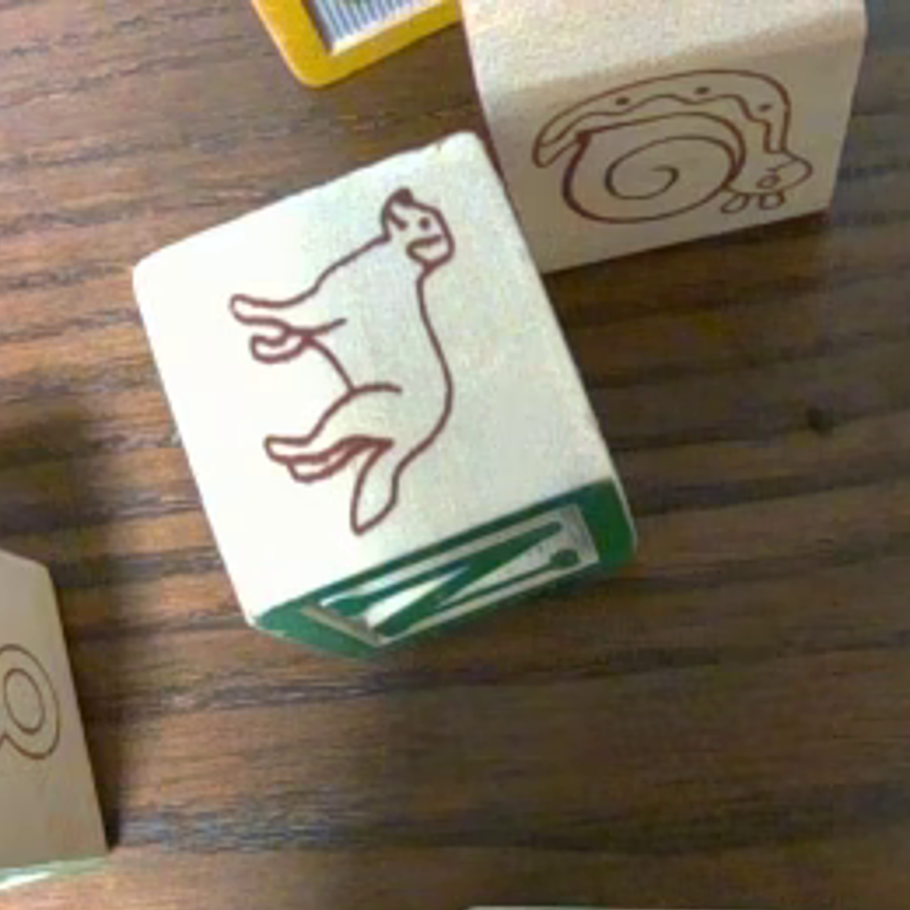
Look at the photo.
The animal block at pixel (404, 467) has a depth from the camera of 82 mm.
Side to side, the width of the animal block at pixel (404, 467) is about 28 mm.
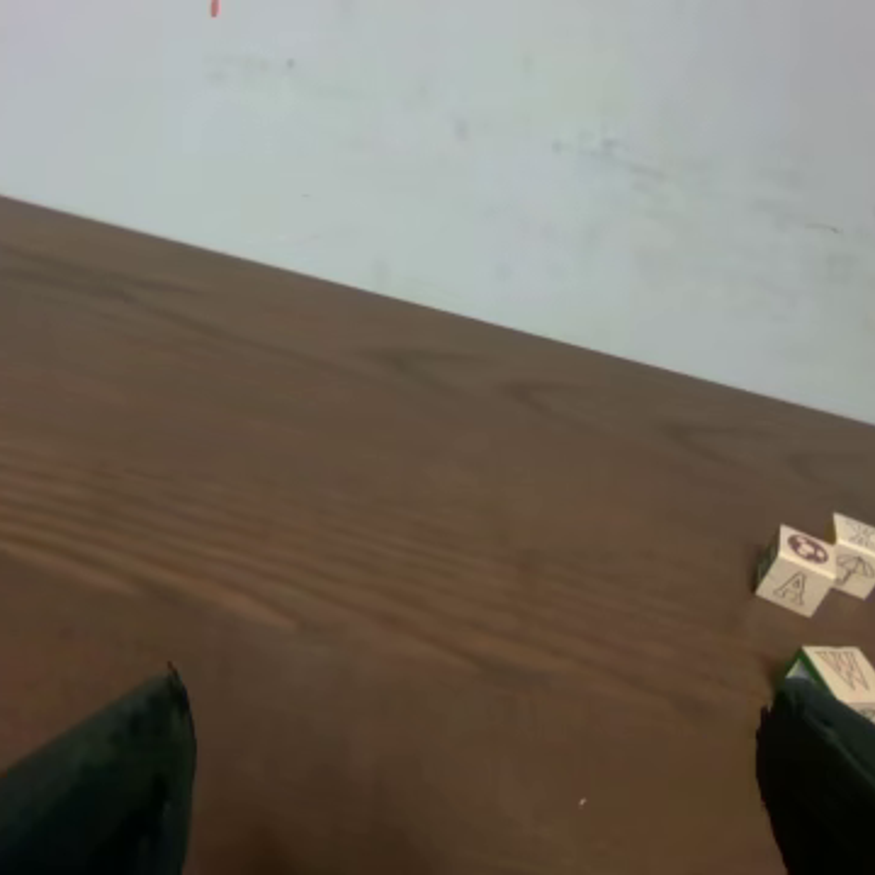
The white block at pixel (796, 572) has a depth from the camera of 395 mm.
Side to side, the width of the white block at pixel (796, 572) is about 34 mm.
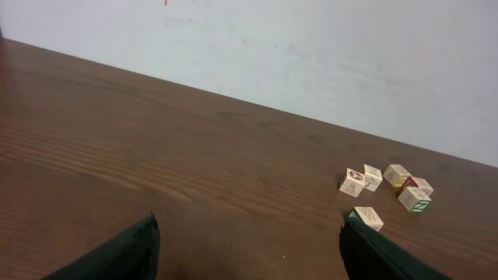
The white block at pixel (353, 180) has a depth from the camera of 393 mm.
